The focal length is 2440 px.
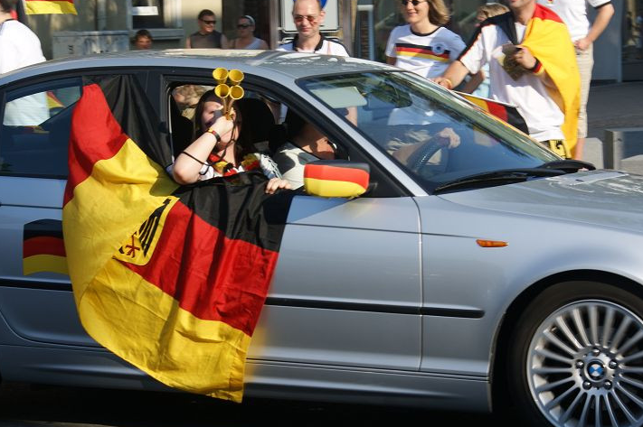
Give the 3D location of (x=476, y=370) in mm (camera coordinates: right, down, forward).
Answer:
(594, 604, 9368)

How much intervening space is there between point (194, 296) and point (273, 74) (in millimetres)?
1059

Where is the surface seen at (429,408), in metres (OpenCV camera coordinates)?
(0.43, 0.77, 9.66)

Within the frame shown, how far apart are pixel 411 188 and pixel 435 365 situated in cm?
73

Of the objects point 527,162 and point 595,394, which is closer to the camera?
point 595,394

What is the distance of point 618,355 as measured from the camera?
901 cm

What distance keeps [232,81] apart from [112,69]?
2.67 ft

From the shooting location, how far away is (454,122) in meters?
10.9

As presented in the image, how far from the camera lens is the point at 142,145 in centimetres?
1064

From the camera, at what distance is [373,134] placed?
33.3 ft

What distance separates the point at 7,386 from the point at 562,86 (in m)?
3.97

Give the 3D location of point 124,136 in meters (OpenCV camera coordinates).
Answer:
(-0.86, -0.34, 10.68)

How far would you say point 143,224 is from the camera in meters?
10.3

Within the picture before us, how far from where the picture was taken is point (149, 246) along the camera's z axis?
33.5 ft

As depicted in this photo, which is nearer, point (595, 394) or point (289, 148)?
point (595, 394)

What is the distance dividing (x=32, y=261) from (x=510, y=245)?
2.45 metres

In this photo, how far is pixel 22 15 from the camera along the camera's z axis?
2210cm

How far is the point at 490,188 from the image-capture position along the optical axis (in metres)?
9.89

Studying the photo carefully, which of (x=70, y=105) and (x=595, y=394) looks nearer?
(x=595, y=394)

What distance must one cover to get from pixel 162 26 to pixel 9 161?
27310mm

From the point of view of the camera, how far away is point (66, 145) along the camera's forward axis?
1077cm
